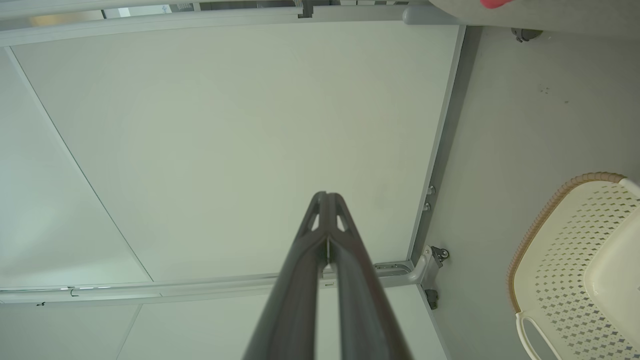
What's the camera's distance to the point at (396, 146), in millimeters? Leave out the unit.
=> 817
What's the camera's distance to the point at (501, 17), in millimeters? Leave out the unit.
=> 257
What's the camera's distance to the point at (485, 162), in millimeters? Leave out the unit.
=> 688
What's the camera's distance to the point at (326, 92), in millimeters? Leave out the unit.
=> 711
